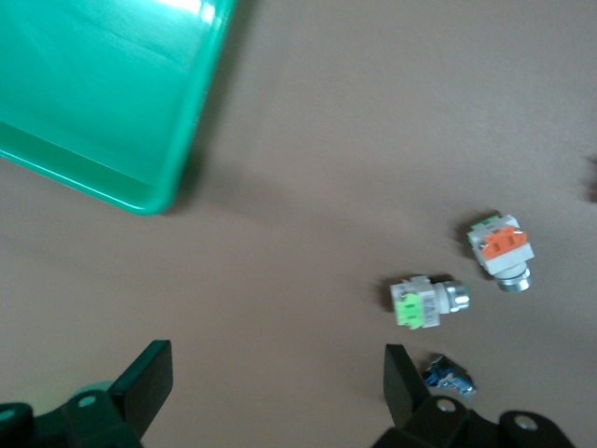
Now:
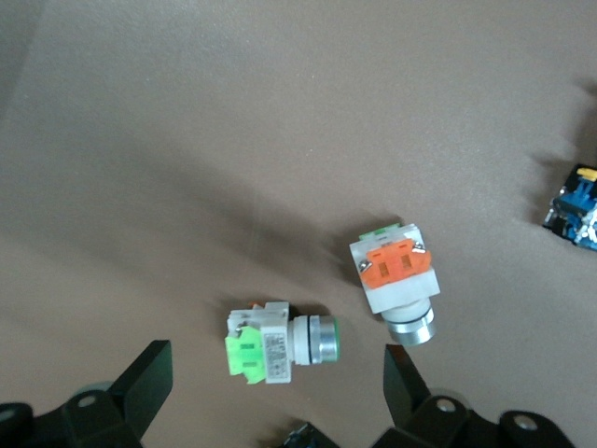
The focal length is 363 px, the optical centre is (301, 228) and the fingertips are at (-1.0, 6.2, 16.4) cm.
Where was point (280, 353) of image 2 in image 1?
[431, 307]
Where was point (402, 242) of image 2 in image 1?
[507, 228]
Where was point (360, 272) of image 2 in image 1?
[479, 250]
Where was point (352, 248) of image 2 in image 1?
[470, 236]
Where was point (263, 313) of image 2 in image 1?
[414, 284]
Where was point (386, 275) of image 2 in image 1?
[498, 250]
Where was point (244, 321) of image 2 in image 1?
[404, 291]
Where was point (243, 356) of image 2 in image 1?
[407, 312]
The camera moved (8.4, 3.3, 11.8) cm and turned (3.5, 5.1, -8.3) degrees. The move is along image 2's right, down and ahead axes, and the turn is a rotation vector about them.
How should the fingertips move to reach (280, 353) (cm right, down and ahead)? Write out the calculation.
In image 1: (431, 307)
Lens distortion: small
With the camera's turn undone = (431, 307) rotated by (-3.5, -5.1, 8.3) degrees = (383, 344)
Disparity in x = 383 - 280 = 103 px
Pixels from centre = 383 - 301 = 82 px
Depth = (focal length × move right - pixels from centre × move ahead) / disparity = (363 × 8.4 - 82 × 11.8) / 103 = (3049.2 - 967.6) / 103 = 2081.6 / 103 = 20.2 cm
Right of the camera = (x - centre x) × depth / focal length = (280 - 301) × 20.2 / 363 = -1.2 cm
Down from the camera = (y - centre y) × depth / focal length = (353 - 228) × 20.2 / 363 = 7.0 cm
Offset = (right, down, depth) - fingertips = (-1.2, 7.0, 20.2) - (-1.0, 6.2, 16.4) = (-0.2, 0.8, 3.8) cm
Is that point where the fingertips would close? no
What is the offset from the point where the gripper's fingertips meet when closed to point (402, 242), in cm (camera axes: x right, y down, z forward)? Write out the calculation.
In image 1: (507, 228)
Lens distortion: small
With the camera's turn undone = (507, 228) rotated by (-3.5, -5.1, 8.3) degrees = (463, 276)
Disparity in x = 463 - 402 = 61 px
Pixels from centre = 463 - 301 = 162 px
Depth = (focal length × move right - pixels from centre × move ahead) / disparity = (363 × 8.4 - 162 × 11.8) / 61 = (3049.2 - 1911.6) / 61 = 1137.6 / 61 = 18.6 cm
Right of the camera = (x - centre x) × depth / focal length = (402 - 301) × 18.6 / 363 = 5.2 cm
Down from the camera = (y - centre y) × depth / focal length = (242 - 228) × 18.6 / 363 = 0.7 cm
Offset = (right, down, depth) - fingertips = (5.2, 0.7, 18.6) - (-1.0, 6.2, 16.4) = (6.2, -5.5, 2.2) cm
Is that point where the fingertips would close? no
